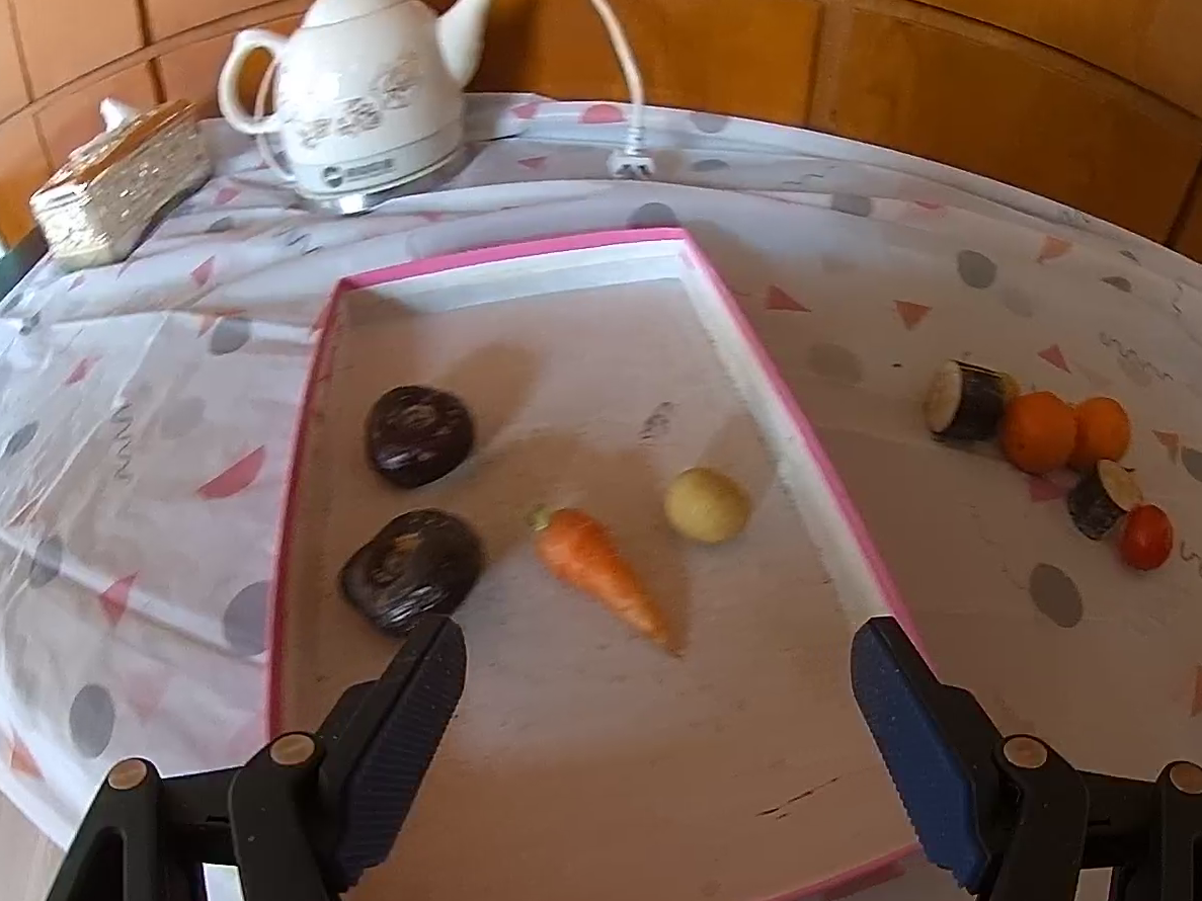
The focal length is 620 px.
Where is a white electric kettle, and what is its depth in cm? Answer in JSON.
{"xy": [369, 89], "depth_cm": 34.3}
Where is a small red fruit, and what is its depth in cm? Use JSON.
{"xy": [1145, 537], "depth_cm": 22.1}
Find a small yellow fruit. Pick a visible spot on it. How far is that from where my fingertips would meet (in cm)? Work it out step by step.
Where the fingertips would meet: pixel (655, 616), depth ≈ 13.1 cm
Small yellow fruit: pixel (708, 504), depth ≈ 21.0 cm
Forward = object depth - fingertip depth = 21.0 - 13.1 = 7.9 cm
Right of the fingertips ≈ 1.8 cm
Down from the fingertips ≈ -1.8 cm
Distance = √(forward² + right² + down²) = √(7.9² + 1.8² + (-1.8)²) = 8.3 cm
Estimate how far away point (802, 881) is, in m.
0.145
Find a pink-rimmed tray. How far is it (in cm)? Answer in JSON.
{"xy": [769, 378], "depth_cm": 24.4}
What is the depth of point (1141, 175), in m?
0.407
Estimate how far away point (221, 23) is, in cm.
43.1
